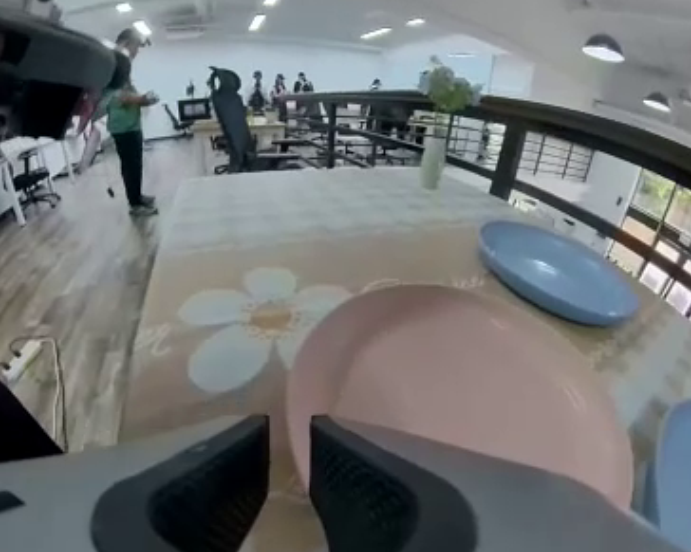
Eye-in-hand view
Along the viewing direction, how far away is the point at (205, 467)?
67 mm
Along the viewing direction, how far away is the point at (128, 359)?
976 mm
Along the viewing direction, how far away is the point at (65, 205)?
2346 mm
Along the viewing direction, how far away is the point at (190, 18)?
3548 mm
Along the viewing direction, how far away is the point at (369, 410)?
199 mm
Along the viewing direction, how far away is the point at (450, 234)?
490 mm
